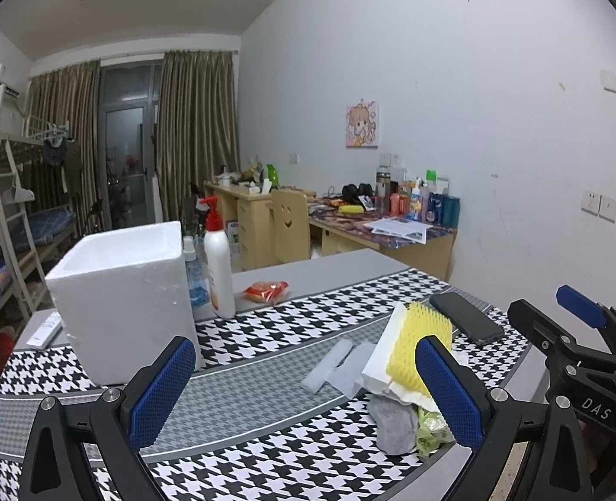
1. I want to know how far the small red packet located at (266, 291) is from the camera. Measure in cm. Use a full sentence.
In camera coordinates, the small red packet located at (266, 291) has a depth of 48 cm.
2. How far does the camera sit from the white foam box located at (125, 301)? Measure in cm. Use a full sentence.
From the lens, the white foam box located at (125, 301) is about 23 cm away.
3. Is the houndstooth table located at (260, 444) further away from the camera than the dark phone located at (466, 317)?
Nope
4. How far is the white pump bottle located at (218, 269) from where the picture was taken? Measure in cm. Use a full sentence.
The z-distance from the camera to the white pump bottle located at (218, 269) is 39 cm.
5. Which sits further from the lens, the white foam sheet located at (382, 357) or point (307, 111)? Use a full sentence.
In this photo, of point (307, 111) and the white foam sheet located at (382, 357), the more distant one is point (307, 111).
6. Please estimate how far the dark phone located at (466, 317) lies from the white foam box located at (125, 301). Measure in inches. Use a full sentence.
Going straight from the dark phone located at (466, 317) to the white foam box located at (125, 301) covers 20 in.
